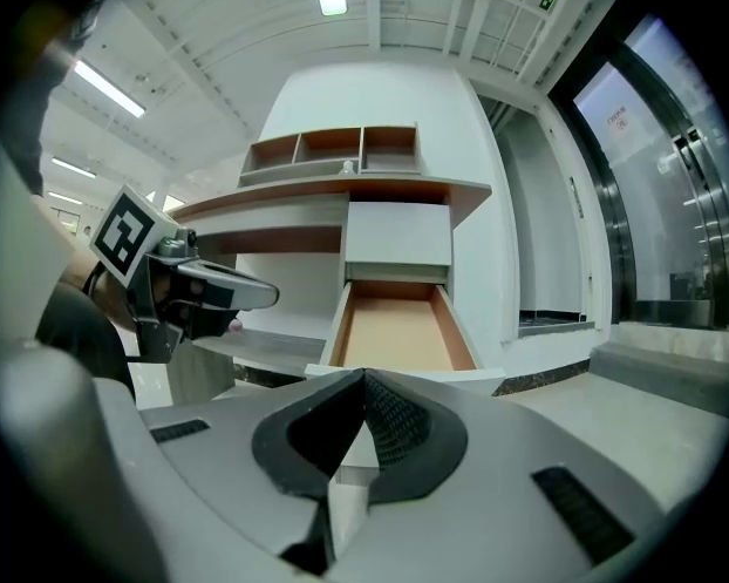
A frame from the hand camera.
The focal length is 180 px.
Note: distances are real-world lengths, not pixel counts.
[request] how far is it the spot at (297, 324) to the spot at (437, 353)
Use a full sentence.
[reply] The spot at (297, 324) and the spot at (437, 353) sit about 65.3 centimetres from each other.
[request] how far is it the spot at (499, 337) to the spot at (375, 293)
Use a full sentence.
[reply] The spot at (499, 337) and the spot at (375, 293) sit about 73.1 centimetres from each other.
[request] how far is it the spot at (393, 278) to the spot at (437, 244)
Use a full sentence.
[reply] The spot at (393, 278) and the spot at (437, 244) sit about 10.7 centimetres from each other.
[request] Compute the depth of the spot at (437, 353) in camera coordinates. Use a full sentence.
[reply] In this image, the depth of the spot at (437, 353) is roughly 26.7 centimetres.
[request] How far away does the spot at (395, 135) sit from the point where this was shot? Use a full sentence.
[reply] Seen from the camera, the spot at (395, 135) lies at a depth of 68.3 centimetres.
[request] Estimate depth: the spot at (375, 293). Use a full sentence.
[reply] The distance from the camera to the spot at (375, 293) is 39.6 centimetres.
